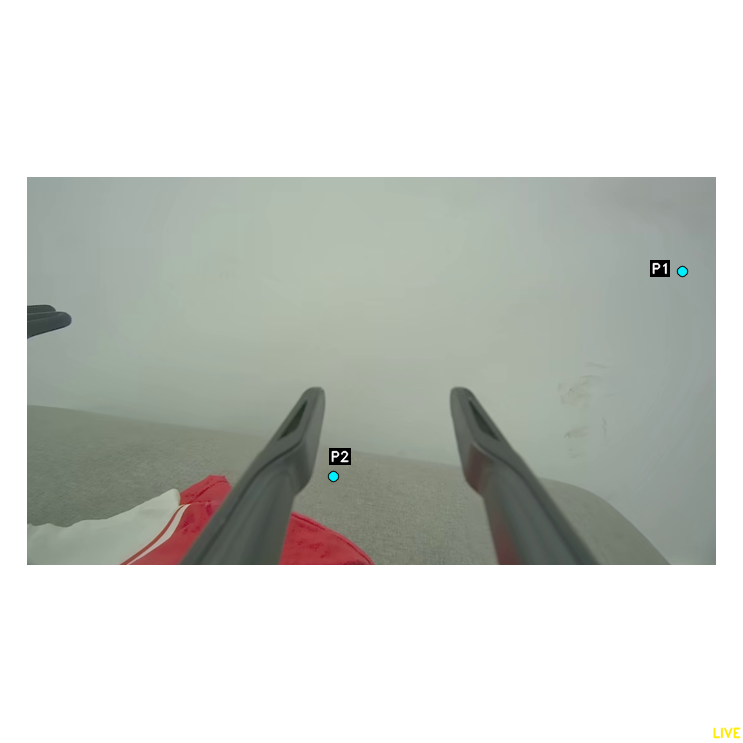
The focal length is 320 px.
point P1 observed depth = 538 mm
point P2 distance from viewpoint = 420 mm
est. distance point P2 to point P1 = 717 mm
